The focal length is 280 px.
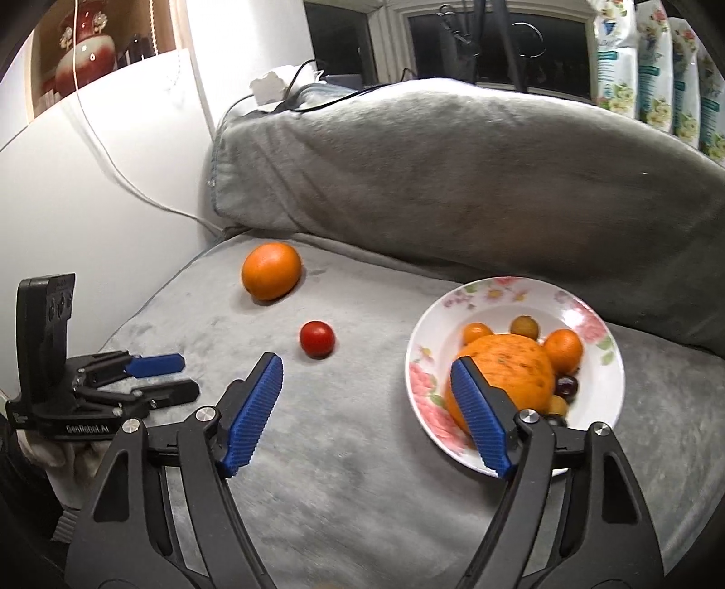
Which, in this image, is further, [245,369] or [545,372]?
[245,369]

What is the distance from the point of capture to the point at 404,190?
0.253 meters

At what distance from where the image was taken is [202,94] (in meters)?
0.340

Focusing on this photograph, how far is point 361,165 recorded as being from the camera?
26.0 centimetres

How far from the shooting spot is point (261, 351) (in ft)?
0.855

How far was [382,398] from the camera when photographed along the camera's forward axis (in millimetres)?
204

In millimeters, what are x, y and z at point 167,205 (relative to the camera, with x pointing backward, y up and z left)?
(-373, 137, 333)

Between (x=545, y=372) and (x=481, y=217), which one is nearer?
(x=545, y=372)

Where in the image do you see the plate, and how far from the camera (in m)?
(422, 363), 0.196 m

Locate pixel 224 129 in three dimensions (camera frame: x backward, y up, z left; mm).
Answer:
(-379, 269, 238)

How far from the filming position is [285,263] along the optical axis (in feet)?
1.004

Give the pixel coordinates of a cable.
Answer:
(111, 158)

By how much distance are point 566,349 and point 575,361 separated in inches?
0.54

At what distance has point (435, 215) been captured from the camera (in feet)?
0.822

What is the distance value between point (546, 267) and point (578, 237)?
0.150 ft

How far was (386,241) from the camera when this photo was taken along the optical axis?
1.043 feet

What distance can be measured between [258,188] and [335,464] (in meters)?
0.396

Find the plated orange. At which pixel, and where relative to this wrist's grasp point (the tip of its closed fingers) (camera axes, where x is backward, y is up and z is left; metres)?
[512, 367], offset (-0.009, -0.010, -0.084)

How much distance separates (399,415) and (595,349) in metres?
0.171

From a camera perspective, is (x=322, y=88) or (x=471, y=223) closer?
(x=471, y=223)
